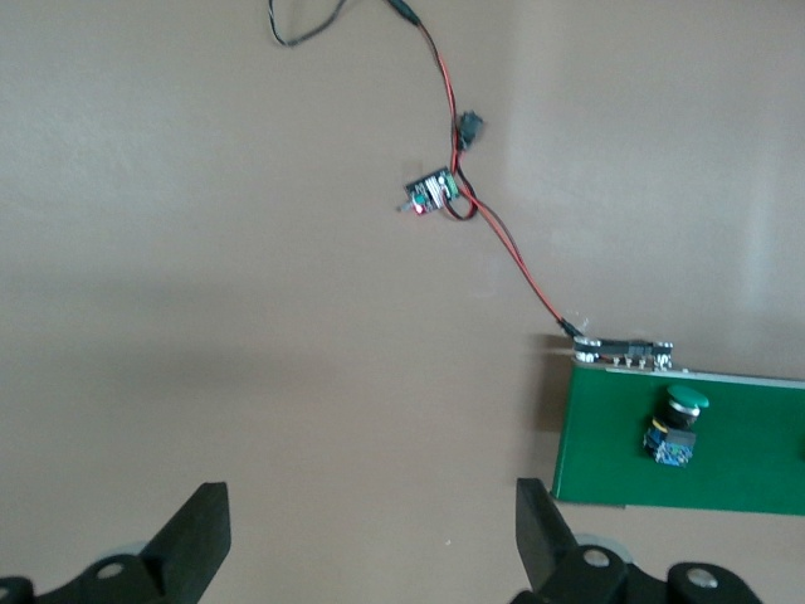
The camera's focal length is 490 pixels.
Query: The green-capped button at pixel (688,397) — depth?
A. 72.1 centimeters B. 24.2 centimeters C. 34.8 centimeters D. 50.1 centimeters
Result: D. 50.1 centimeters
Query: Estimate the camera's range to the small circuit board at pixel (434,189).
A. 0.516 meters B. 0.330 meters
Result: A. 0.516 meters
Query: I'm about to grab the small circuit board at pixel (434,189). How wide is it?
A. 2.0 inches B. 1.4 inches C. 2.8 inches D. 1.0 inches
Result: B. 1.4 inches
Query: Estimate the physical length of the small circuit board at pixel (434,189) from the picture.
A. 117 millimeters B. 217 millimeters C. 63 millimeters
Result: C. 63 millimeters
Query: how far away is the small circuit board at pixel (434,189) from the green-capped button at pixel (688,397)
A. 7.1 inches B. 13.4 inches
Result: B. 13.4 inches
